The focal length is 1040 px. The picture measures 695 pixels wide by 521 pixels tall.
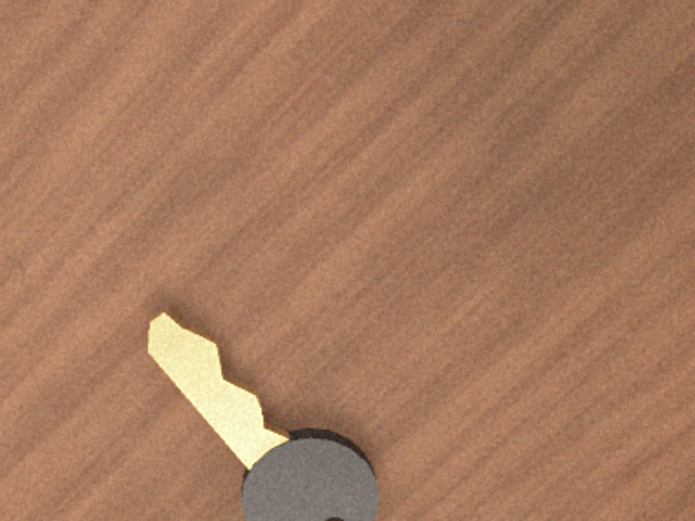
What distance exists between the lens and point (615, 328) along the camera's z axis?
14.3cm

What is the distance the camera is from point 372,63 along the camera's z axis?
130 mm

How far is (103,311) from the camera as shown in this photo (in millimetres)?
136

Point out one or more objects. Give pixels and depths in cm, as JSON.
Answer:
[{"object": "key", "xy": [273, 457], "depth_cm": 14.0}]

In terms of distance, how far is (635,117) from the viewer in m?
0.135

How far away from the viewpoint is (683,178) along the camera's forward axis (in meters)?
0.137

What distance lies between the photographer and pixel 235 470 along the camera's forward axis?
144 mm
